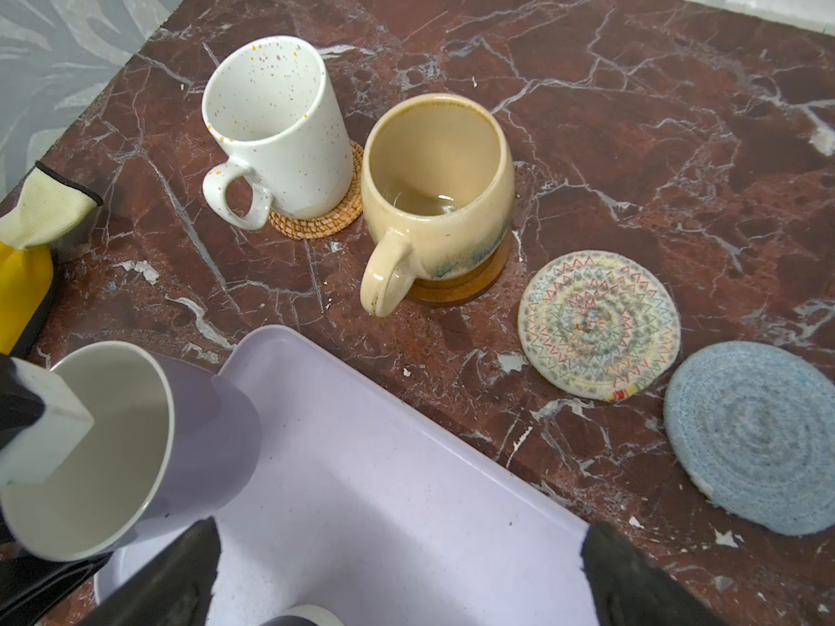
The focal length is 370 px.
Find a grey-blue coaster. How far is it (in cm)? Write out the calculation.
Position in the image: (763, 428)
Endpoints: (732, 512), (800, 358)
Apparent size = √((800 - 732)² + (512 - 358)²) = 168 px
Real size ≈ 10.4 cm
Depth = focal length · real size / apparent size = 370 · 10.4 / 168 = 22.9 cm
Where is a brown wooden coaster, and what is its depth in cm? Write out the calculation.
Position in the image: (454, 292)
Endpoints: (417, 303), (507, 258)
Apparent size = √((507 - 417)² + (303 - 258)²) = 101 px
Real size ≈ 7.7 cm
Depth = focal length · real size / apparent size = 370 · 7.7 / 101 = 28.2 cm
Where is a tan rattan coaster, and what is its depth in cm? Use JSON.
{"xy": [323, 226], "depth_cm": 32.6}
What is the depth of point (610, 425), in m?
0.25
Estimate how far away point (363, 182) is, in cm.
22.8
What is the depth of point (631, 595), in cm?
7.6
